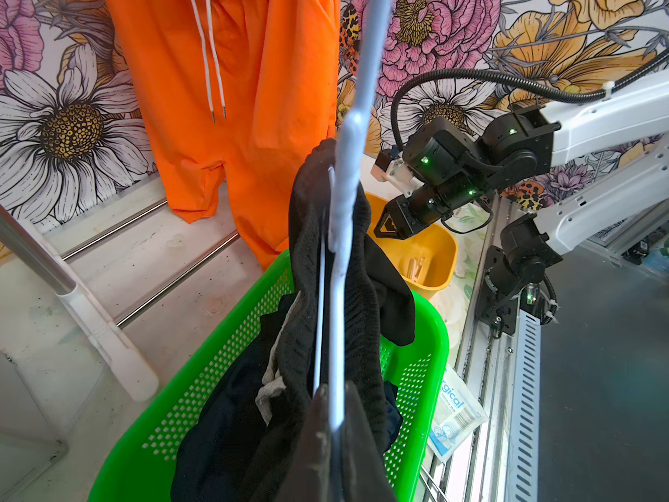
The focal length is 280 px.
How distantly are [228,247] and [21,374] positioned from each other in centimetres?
30.7

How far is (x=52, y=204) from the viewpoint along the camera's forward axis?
20.30 inches

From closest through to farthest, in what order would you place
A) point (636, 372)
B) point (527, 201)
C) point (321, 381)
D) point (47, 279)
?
point (321, 381) → point (47, 279) → point (636, 372) → point (527, 201)

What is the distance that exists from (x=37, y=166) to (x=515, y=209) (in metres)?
1.021

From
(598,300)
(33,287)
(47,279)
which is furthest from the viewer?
(598,300)

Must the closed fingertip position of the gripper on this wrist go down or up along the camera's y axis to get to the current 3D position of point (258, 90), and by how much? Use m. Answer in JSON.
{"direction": "up", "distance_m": 0.246}

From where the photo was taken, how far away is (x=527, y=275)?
0.485 metres

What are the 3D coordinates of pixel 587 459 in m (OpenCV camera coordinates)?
(0.360, 0.277, 0.403)

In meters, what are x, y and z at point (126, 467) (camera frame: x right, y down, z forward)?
(-0.193, 0.188, 0.268)

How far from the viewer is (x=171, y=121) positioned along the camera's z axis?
18.98 inches

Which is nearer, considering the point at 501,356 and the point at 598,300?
the point at 501,356

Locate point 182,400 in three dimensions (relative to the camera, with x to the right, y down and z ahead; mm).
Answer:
(-165, 151, 312)

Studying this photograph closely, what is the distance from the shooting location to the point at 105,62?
490 millimetres

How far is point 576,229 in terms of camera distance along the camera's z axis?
0.428 metres

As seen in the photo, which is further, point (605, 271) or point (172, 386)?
point (605, 271)

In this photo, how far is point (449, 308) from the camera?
1.727ft

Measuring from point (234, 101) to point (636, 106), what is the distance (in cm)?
51.4

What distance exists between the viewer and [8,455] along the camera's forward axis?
0.894ft

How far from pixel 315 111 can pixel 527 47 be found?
1.738 ft

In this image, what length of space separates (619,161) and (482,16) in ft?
1.374

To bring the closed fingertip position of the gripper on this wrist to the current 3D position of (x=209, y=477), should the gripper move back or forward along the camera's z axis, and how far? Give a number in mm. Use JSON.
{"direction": "forward", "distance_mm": 180}

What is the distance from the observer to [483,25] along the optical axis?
1.911 feet

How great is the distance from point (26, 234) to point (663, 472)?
879 mm

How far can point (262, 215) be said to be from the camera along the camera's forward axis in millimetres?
487

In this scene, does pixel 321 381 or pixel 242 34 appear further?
pixel 242 34

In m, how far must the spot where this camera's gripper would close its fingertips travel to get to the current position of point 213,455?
0.264

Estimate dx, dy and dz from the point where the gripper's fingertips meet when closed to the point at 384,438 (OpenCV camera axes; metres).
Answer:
(0.020, 0.027, 0.025)
